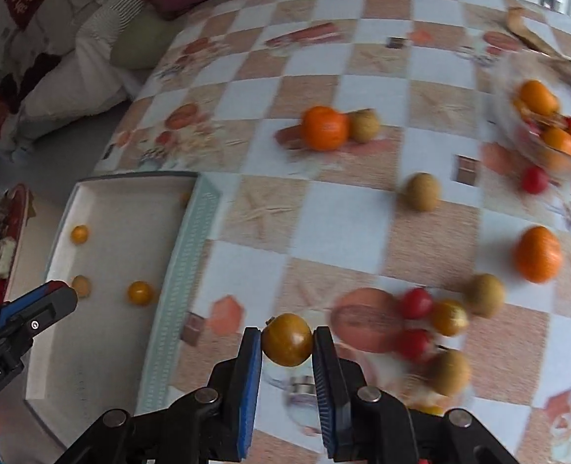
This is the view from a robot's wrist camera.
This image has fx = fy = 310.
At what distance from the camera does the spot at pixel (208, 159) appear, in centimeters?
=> 28.7 centimeters
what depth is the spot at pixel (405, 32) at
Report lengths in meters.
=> 0.274 meters
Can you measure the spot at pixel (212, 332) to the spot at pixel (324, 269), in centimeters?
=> 9.7 centimeters
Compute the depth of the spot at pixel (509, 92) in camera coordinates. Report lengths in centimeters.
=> 18.5 centimeters
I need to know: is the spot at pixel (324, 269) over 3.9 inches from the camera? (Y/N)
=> Y
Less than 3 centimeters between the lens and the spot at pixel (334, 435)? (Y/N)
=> N
